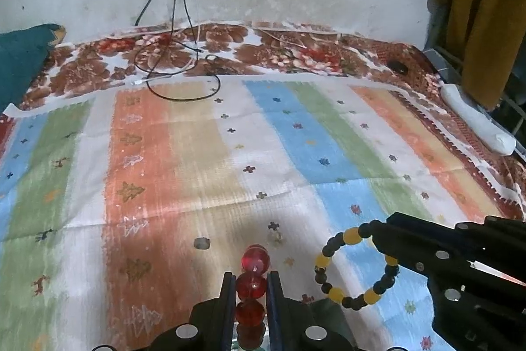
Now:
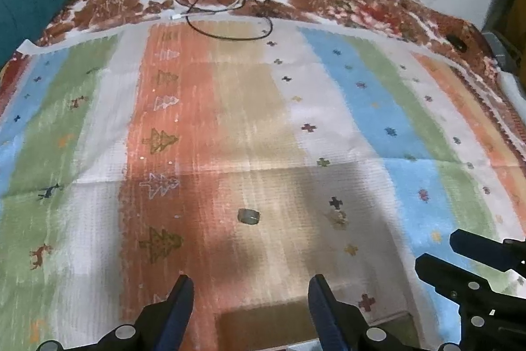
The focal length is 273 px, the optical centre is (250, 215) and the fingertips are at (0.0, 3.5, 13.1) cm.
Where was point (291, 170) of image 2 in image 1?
[235, 205]
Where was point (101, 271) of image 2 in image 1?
[90, 293]
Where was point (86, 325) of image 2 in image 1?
[80, 334]
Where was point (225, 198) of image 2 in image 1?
[183, 231]
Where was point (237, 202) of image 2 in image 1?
[193, 234]
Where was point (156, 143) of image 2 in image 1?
[128, 193]
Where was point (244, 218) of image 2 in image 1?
[198, 245]
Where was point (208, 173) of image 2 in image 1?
[169, 213]
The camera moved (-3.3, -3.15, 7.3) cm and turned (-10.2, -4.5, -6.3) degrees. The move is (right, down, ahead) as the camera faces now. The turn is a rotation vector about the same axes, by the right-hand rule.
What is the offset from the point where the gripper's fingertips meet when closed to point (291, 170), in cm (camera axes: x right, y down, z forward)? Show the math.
Match in image 1: (235, 205)
Lens distortion: small
Corrected for the turn = (235, 205) rotated by (10.2, 4.5, 6.3) degrees = (260, 155)
Parallax in x = 260 - 291 = -31 px
Pixels from centre = 260 - 250 = 10 px
Depth = (focal length · move right - pixels from centre · move ahead) / parallax = (273 · (-3.3) - 10 · 7.3) / (-31) = (-900.9 - 73) / (-31) = -973.9 / (-31) = 31.4 cm
Right of the camera = (x - centre x) · depth / focal length = (291 - 250) · 31.4 / 273 = 4.7 cm
Down from the camera = (y - centre y) · depth / focal length = (170 - 215) · 31.4 / 273 = -5.2 cm
Offset = (right, down, depth) - fingertips = (4.7, -5.2, 31.4) - (0.0, 3.5, 13.1) = (4.7, -8.7, 18.3) cm
Between the fingers? no
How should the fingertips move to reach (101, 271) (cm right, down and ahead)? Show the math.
Match in image 1: (90, 293)
Lens distortion: too large to triangulate
Estimated depth ≈ 22.5 cm
Right of the camera ≈ -14.0 cm
Down from the camera ≈ 5.3 cm
Offset = (right, down, depth) - fingertips = (-14.0, 5.3, 22.5) - (0.0, 3.5, 13.1) = (-14.0, 1.8, 9.4) cm
Between the fingers? no
